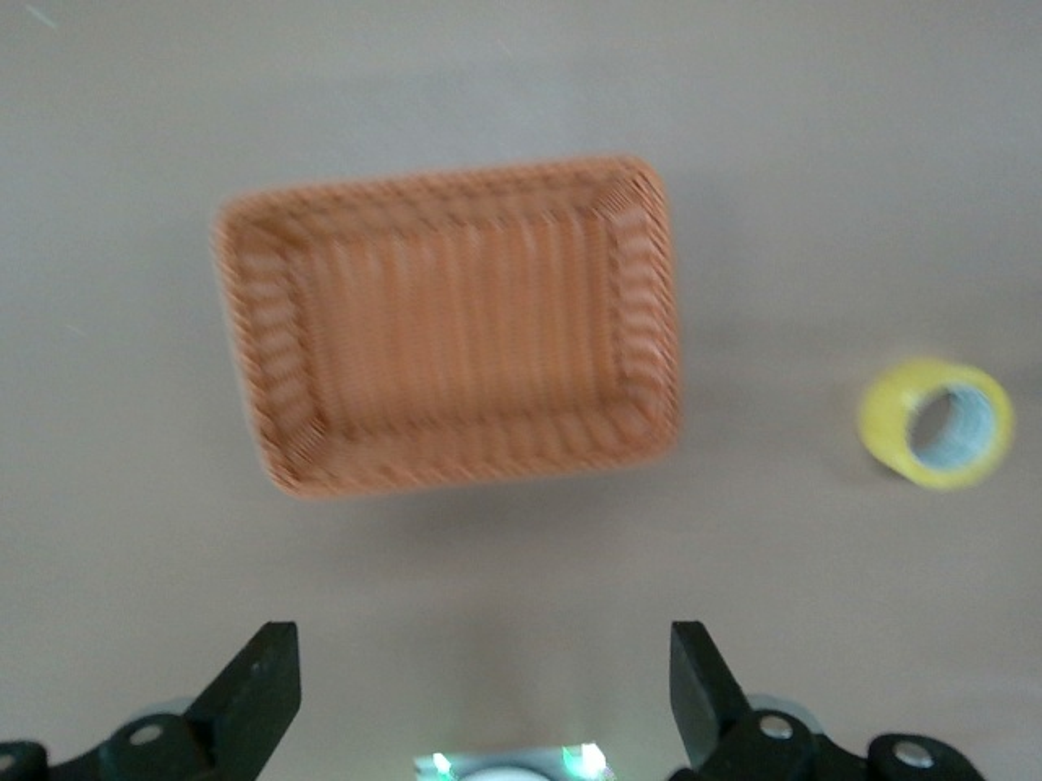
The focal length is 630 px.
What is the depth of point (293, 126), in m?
0.508
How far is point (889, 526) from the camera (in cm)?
61.9
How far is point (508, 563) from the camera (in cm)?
60.3
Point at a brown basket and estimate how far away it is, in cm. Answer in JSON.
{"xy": [461, 326], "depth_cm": 54.9}
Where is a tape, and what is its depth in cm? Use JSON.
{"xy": [971, 443], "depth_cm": 57.9}
